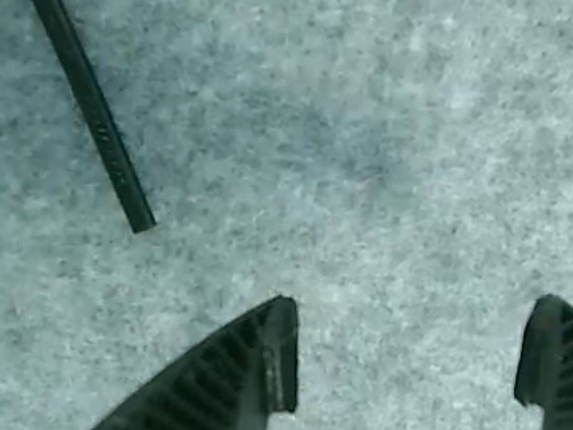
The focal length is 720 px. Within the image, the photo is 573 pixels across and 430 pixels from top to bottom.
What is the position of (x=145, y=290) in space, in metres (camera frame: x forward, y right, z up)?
(0.165, -0.031, -0.017)

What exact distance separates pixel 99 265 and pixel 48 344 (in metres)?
0.022

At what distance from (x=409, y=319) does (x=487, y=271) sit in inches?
0.81

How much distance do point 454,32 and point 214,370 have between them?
3.38 inches

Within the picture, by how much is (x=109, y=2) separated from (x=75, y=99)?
21 mm

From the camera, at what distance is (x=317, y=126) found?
0.504ft

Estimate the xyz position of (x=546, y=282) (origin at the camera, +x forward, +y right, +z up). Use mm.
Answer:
(158, 59, -15)

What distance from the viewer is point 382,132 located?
0.153m

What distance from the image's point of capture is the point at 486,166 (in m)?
0.153

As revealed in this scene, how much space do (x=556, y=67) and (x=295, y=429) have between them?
10.0 centimetres

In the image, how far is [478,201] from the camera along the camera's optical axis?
15.5 centimetres

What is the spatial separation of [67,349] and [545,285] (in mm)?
109

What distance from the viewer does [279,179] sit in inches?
6.17

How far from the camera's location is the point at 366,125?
153 mm

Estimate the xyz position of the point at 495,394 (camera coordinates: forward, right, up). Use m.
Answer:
(0.164, 0.048, -0.041)

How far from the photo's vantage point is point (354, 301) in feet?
0.530

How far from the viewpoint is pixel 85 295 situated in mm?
166

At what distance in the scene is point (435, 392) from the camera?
0.165 m
